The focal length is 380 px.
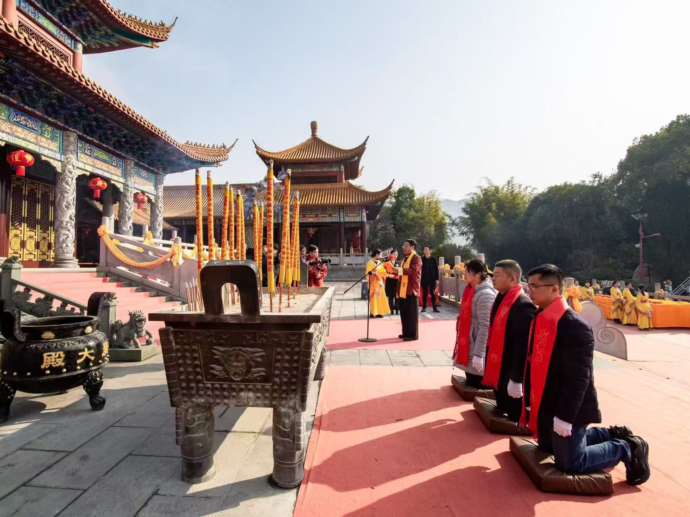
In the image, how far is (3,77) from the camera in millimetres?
7232

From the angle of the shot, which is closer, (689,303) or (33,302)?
(33,302)

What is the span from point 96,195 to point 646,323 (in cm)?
1546

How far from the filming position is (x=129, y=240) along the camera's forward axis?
8879mm

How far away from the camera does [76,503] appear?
190 centimetres

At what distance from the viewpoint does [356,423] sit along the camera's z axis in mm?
3111

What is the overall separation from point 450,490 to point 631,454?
41.7 inches

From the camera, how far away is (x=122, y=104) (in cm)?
917

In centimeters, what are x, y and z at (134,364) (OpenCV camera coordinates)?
(-272, 136, 470)

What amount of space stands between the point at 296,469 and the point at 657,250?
109 ft

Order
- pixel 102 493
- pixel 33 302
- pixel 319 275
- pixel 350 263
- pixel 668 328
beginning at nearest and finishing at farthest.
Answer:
1. pixel 102 493
2. pixel 33 302
3. pixel 319 275
4. pixel 668 328
5. pixel 350 263

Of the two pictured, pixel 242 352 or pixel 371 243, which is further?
pixel 371 243

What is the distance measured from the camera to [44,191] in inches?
412

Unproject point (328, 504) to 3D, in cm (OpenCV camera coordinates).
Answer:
(-10, 131, 202)

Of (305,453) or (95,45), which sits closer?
(305,453)

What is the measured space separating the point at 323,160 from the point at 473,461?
23149 mm

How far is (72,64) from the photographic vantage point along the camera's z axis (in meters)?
10.4

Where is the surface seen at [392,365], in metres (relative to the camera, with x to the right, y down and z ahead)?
(0.59, 1.37, 4.93)

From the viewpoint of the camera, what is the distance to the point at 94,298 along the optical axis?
3749 millimetres

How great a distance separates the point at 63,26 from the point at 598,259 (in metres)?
33.4

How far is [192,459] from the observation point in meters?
2.13

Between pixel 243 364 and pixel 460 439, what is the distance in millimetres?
1763

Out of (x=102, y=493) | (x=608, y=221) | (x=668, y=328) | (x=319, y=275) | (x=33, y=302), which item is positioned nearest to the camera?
(x=102, y=493)
